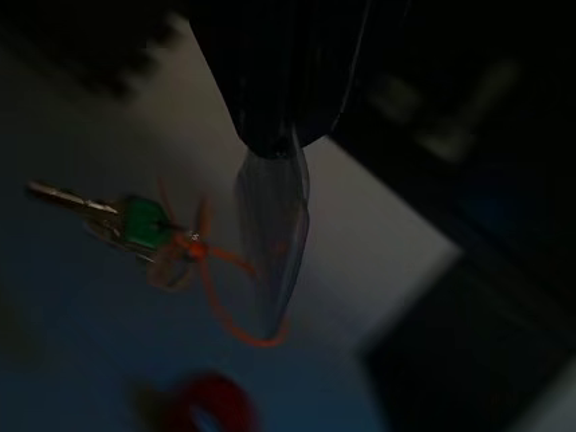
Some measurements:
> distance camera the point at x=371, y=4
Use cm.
Roughly 7.0 centimeters.
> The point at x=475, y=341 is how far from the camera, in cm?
Roughly 82.1 centimeters.
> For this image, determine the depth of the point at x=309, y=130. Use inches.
Roughly 3.6 inches.
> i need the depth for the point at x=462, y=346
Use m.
Roughly 0.832 meters.
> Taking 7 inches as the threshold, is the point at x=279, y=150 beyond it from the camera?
No.
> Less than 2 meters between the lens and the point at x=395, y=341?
Yes.
